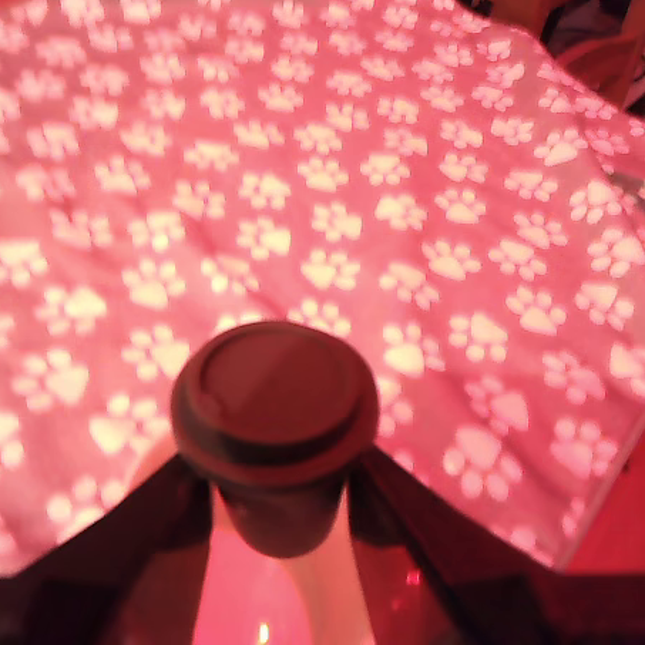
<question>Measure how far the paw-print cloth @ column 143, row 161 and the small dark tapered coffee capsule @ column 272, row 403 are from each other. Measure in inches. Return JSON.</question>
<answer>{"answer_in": 13}</answer>
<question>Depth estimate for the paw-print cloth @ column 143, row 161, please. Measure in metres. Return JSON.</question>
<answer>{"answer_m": 0.40}</answer>
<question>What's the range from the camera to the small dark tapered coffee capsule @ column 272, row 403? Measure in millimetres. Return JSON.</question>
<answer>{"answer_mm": 99}</answer>
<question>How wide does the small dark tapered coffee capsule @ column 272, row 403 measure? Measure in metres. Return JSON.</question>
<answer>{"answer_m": 0.03}</answer>
